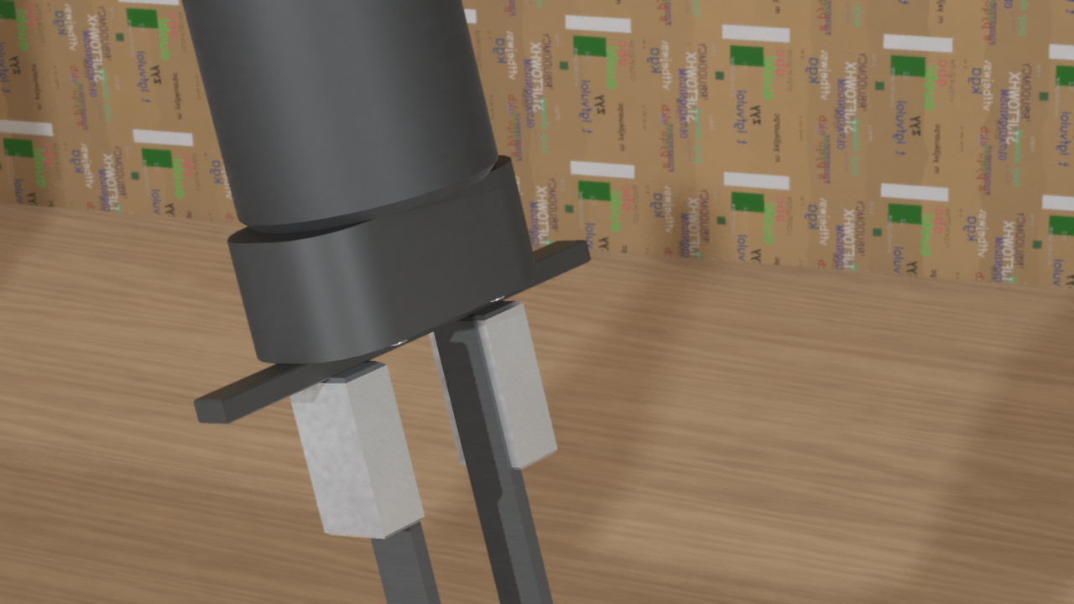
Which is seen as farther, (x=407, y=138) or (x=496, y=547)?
(x=496, y=547)

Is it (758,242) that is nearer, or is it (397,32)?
(397,32)

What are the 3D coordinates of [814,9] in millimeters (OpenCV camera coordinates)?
(280, -295, 2966)

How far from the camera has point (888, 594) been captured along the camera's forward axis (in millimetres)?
2535

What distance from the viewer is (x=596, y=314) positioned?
3.023 metres

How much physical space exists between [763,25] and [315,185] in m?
2.333

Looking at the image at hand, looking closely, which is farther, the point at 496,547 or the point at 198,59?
the point at 496,547

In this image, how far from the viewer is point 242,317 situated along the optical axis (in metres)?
3.047

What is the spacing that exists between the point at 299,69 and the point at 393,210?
0.040m

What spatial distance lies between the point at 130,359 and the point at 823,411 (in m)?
0.705

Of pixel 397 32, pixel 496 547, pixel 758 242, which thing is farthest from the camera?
pixel 758 242

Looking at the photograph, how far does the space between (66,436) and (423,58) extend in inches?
86.58

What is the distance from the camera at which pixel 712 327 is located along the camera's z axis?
9.800 ft

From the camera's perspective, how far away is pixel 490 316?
28.83 inches

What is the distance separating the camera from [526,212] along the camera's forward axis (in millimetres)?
3156

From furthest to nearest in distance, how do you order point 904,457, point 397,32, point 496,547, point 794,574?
1. point 904,457
2. point 794,574
3. point 496,547
4. point 397,32

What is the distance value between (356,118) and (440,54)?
27 millimetres

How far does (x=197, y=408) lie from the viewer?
0.687 meters

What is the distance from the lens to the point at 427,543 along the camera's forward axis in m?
2.638

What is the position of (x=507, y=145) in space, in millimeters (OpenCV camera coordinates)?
(-32, -166, 3125)

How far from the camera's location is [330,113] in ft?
2.237

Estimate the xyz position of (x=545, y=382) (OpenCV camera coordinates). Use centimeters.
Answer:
(0.9, 8.0, 289.6)

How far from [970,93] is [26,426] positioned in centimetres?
99.7
